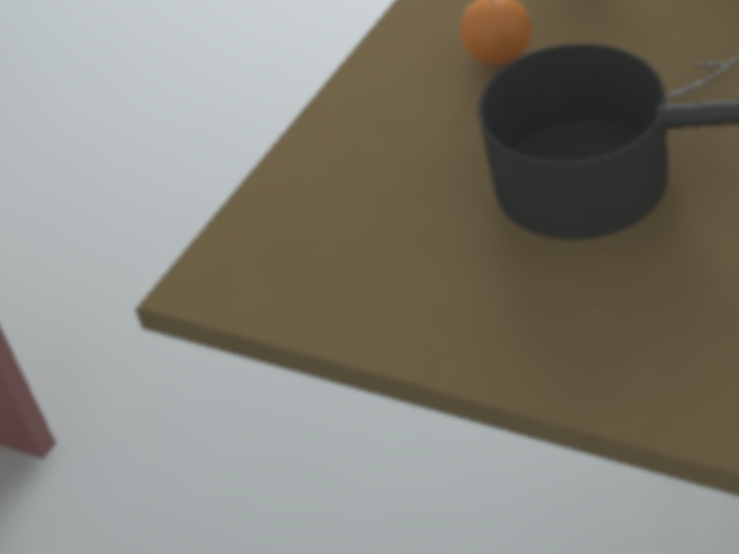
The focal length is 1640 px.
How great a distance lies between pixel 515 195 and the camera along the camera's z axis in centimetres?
147.3

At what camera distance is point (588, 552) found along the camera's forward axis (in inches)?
89.53

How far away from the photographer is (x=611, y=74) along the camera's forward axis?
1.53 meters

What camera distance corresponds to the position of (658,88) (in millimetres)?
1475

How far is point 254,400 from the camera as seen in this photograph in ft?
8.49
